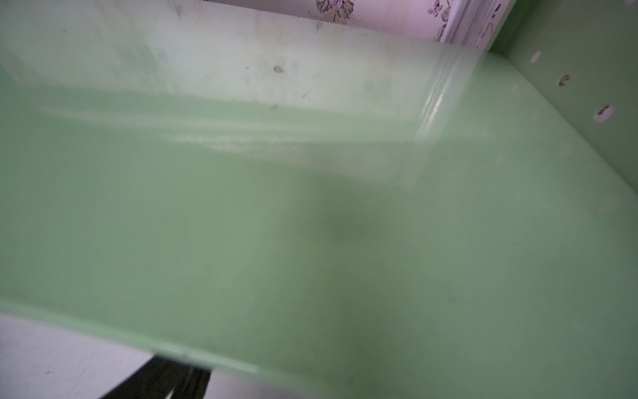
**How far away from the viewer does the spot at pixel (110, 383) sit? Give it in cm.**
12.7 centimeters

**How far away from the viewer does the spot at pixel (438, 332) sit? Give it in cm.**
8.3 centimeters

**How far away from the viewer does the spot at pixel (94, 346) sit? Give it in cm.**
13.6 centimeters

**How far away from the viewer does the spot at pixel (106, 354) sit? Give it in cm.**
13.5 centimeters

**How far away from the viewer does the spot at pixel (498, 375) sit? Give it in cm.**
6.3 centimeters

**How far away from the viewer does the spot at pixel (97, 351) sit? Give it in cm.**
13.5 centimeters

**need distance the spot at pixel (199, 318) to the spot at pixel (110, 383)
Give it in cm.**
11.2 centimeters

